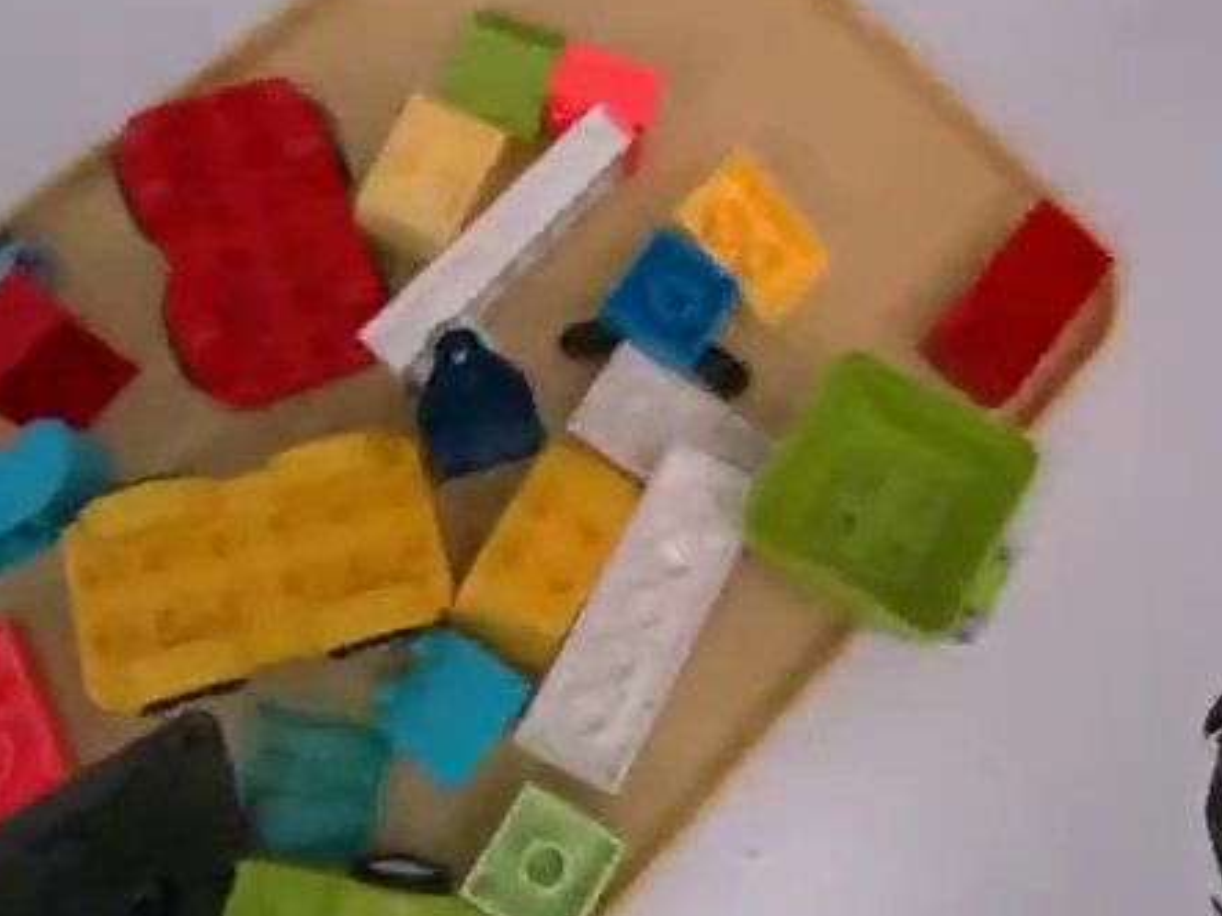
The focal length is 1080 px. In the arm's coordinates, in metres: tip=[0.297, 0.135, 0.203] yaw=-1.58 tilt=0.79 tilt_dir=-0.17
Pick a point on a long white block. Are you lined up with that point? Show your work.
Long white block: pixel (644, 630)
Going straight down, the gripper lands at: (597, 745)
Error right in the picture ≈ 0.012 m
Error up in the picture ≈ 0.031 m
Picture right, in the arm's axes = (cos(yaw), sin(yaw)) = (cos(-1.58), sin(-1.58)) = (-0.009, -1.000)
Picture up, in the arm's axes = (-sin(yaw), cos(yaw)) = (1.000, -0.009)
Move = error right · picture right + error up · picture up = 0.012 · (-0.009, -1.000) + 0.031 · (1.000, -0.009) = (0.031, -0.012) m
New position = tip + move = (0.297, 0.135) + (0.031, -0.012) = (0.328, 0.123) m
Length of the move = √(0.031² + (-0.012)²) = 0.033 m
Lined up (within 0.02 m)? 0.033 ≥ 0.02, so no
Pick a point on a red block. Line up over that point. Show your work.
Red block: pixel (1022, 302)
Going straight down, the gripper lands at: (597, 745)
Error right in the picture ≈ 0.131 m
Error up in the picture ≈ 0.135 m
Picture right, in the arm's axes = (cos(yaw), sin(yaw)) = (cos(-1.58), sin(-1.58)) = (-0.009, -1.000)
Picture up, in the arm's axes = (-sin(yaw), cos(yaw)) = (1.000, -0.009)
Move = error right · picture right + error up · picture up = 0.131 · (-0.009, -1.000) + 0.135 · (1.000, -0.009) = (0.134, -0.132) m
New position = tip + move = (0.297, 0.135) + (0.134, -0.132) = (0.431, 0.003) m
Length of the move = √(0.134² + (-0.132)²) = 0.188 m
Lined up before the move (within 0.02 m)? 0.188 ≥ 0.02, so no
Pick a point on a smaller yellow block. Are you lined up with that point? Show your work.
Smaller yellow block: pixel (547, 544)
Going straight down, the gripper lands at: (597, 745)
Error right in the picture ≈ -0.016 m
Error up in the picture ≈ 0.054 m
Picture right, in the arm's axes = (cos(yaw), sin(yaw)) = (cos(-1.58), sin(-1.58)) = (-0.009, -1.000)
Picture up, in the arm's axes = (-sin(yaw), cos(yaw)) = (1.000, -0.009)
Move = error right · picture right + error up · picture up = -0.016 · (-0.009, -1.000) + 0.054 · (1.000, -0.009) = (0.054, 0.016) m
New position = tip + move = (0.297, 0.135) + (0.054, 0.016) = (0.351, 0.151) m
Length of the move = √(0.054² + 0.016²) = 0.056 m
Lined up (within 0.02 m)? 0.056 ≥ 0.02, so no
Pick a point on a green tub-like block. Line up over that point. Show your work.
Green tub-like block: pixel (884, 498)
Going straight down, the gripper lands at: (597, 745)
Error right in the picture ≈ 0.080 m
Error up in the picture ≈ 0.069 m
Picture right, in the arm's axes = (cos(yaw), sin(yaw)) = (cos(-1.58), sin(-1.58)) = (-0.009, -1.000)
Picture up, in the arm's axes = (-sin(yaw), cos(yaw)) = (1.000, -0.009)
Move = error right · picture right + error up · picture up = 0.080 · (-0.009, -1.000) + 0.069 · (1.000, -0.009) = (0.068, -0.081) m
New position = tip + move = (0.297, 0.135) + (0.068, -0.081) = (0.365, 0.054) m
Length of the move = √(0.068² + (-0.081)²) = 0.106 m
Lined up before the move (within 0.02 m)? 0.106 ≥ 0.02, so no
